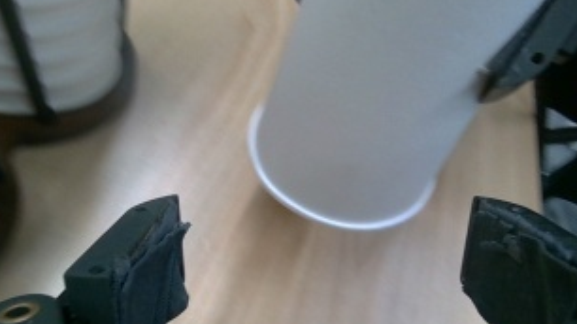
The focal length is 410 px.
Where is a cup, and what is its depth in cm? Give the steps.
Pixel: (374, 104)
Opposite edges: (293, 24), (466, 127)
Apparent size = sqrt((466 - 293)^2 + (127 - 24)^2) = 201 px
Physical size: about 6.6 cm
Distance = focal length * physical size / apparent size = 410 * 6.6 / 201 = 13.5 cm
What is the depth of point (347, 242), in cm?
22.9
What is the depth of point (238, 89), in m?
0.259
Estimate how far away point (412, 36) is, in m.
0.109
